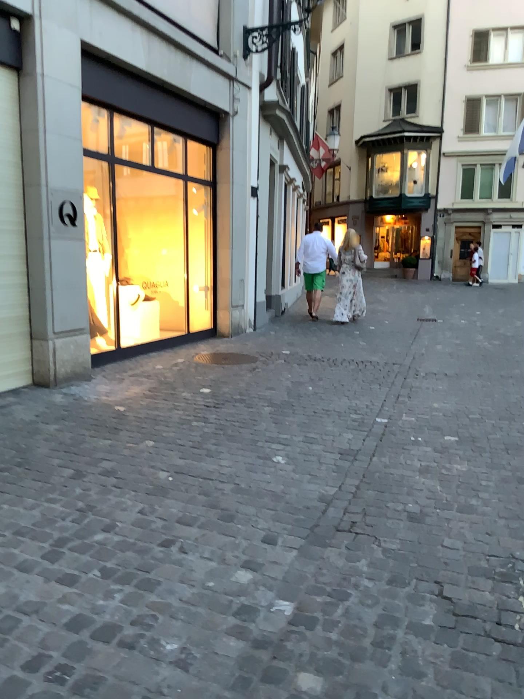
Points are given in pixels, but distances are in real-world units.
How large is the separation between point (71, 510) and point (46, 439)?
1.12 m

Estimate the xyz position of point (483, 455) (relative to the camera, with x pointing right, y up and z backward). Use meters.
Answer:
(1.44, -0.74, -3.75)

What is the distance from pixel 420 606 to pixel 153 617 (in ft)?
3.27

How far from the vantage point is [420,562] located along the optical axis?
97.6 inches

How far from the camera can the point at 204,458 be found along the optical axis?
370 centimetres

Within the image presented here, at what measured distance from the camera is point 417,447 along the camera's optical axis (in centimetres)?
393

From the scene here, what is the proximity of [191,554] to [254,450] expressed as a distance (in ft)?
4.51

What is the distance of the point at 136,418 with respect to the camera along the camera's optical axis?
14.6ft

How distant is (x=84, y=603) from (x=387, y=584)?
1.18 metres

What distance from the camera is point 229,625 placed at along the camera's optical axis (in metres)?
2.09

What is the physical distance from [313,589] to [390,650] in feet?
1.38

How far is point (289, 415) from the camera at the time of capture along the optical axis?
4.68 m

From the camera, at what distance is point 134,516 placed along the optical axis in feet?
9.45

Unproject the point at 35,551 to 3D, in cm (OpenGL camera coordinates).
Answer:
(-98, -91, -251)

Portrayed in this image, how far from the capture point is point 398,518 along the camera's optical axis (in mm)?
2895

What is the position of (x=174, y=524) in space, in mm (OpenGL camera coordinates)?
(-419, -886, -2814)

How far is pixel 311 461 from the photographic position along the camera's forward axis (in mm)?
3709

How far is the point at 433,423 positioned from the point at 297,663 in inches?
112
